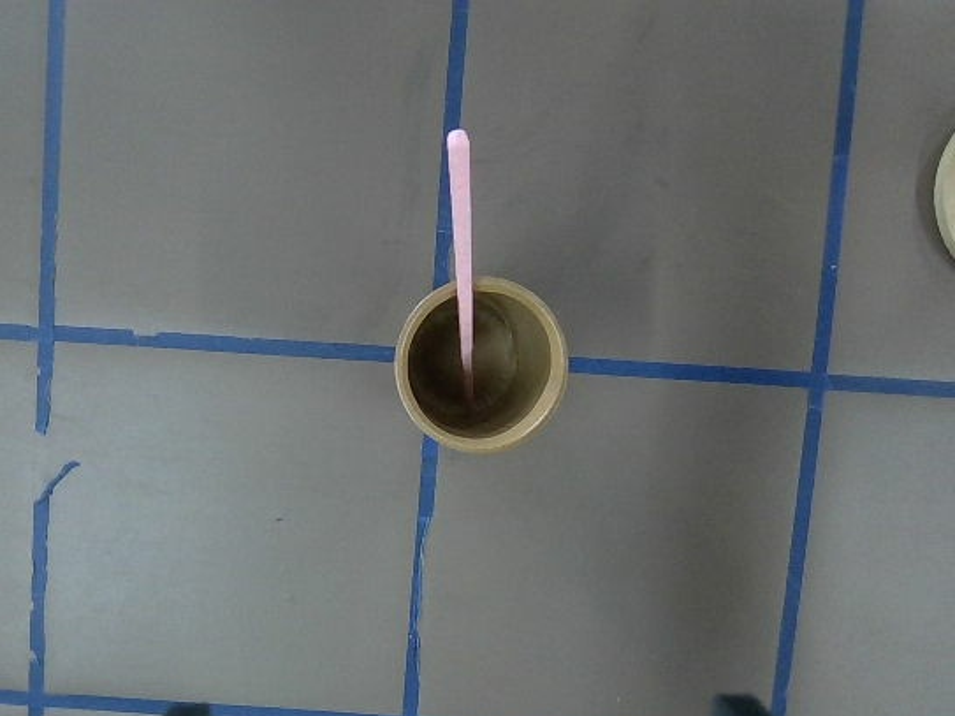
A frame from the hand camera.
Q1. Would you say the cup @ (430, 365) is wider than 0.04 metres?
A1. Yes.

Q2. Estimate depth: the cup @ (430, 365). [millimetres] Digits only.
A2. 498

